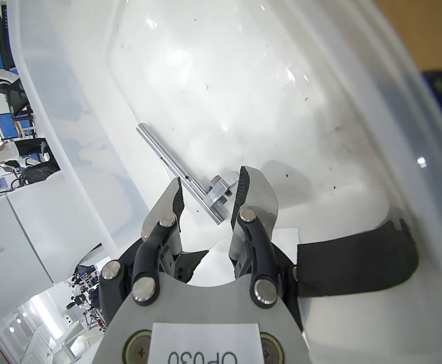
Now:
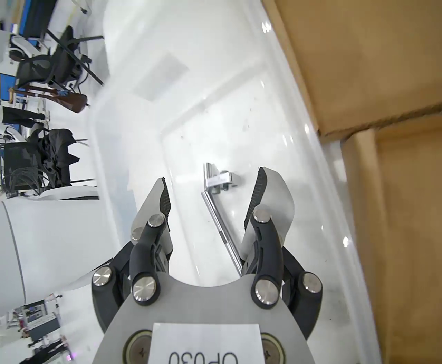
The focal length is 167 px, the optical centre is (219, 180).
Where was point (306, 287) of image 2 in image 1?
on the gripper
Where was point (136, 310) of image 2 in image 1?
on the gripper
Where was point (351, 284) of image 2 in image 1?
[352, 92]
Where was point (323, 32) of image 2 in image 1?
out of view
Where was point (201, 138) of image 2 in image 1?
[134, 31]
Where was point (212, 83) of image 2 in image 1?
out of view
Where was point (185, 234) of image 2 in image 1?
[161, 158]
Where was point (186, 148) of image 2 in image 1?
[127, 56]
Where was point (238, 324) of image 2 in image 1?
on the gripper
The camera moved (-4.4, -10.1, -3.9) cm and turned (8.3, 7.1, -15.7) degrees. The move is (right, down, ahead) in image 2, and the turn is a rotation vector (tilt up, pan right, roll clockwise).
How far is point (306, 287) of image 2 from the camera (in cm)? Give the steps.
Same point in image 1: it moves with the camera, so can't triangulate
Depth by eye ≈ 6.9 cm
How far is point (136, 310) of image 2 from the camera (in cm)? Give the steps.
Same point in image 1: it moves with the camera, so can't triangulate
Depth by eye ≈ 5.4 cm
